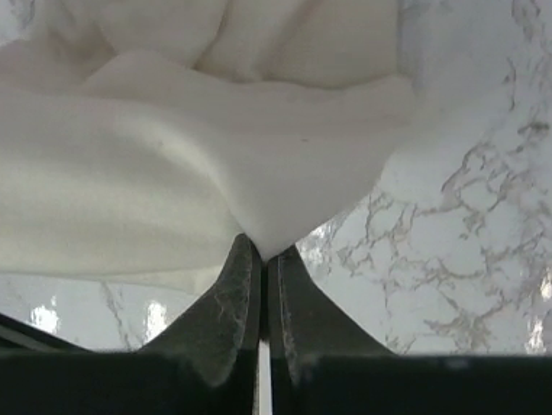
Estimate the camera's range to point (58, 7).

Depth: 35.0 centimeters.

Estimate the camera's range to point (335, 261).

Depth: 32.6 centimeters.

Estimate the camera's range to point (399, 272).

Depth: 31.2 centimeters.

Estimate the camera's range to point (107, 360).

Depth: 3.5 centimeters.

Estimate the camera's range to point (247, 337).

Depth: 8.5 centimeters.

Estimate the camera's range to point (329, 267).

Depth: 33.0 centimeters.

